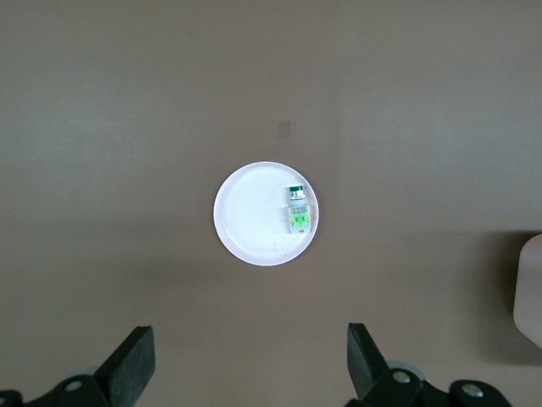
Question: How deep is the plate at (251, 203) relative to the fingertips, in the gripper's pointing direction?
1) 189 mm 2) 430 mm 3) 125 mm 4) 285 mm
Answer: 2)

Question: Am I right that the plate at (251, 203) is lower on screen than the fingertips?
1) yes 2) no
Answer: 2)

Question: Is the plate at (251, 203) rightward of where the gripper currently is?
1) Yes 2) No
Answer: 2)

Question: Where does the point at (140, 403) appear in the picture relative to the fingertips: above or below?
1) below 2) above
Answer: 1)

